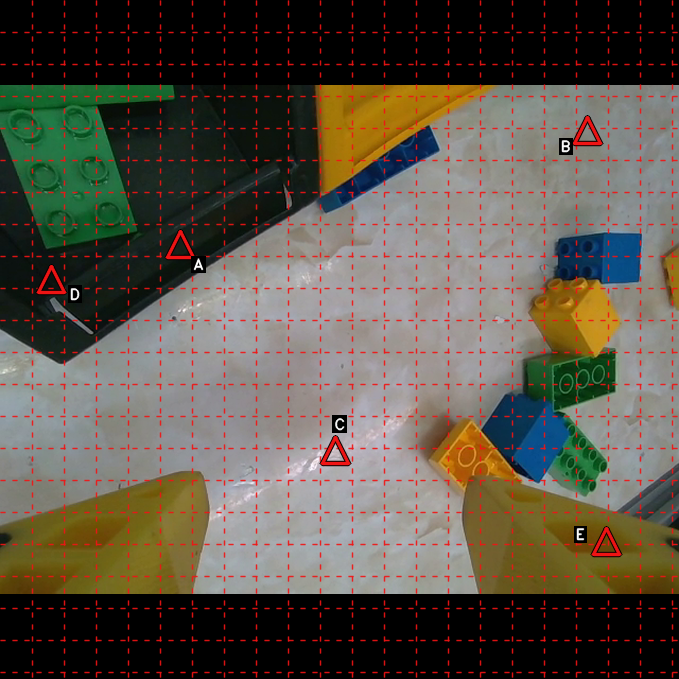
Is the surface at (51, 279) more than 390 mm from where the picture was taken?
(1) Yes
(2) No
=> (2) No
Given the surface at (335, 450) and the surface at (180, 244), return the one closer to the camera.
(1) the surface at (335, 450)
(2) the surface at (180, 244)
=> (2) the surface at (180, 244)
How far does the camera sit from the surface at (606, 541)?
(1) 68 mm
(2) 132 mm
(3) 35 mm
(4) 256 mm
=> (1) 68 mm
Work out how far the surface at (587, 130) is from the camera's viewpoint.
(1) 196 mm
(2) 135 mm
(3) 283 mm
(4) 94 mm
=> (3) 283 mm
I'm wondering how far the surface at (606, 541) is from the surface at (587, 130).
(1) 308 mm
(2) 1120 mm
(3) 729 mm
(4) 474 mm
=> (1) 308 mm
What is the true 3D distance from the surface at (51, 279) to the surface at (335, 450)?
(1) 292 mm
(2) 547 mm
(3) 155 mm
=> (3) 155 mm
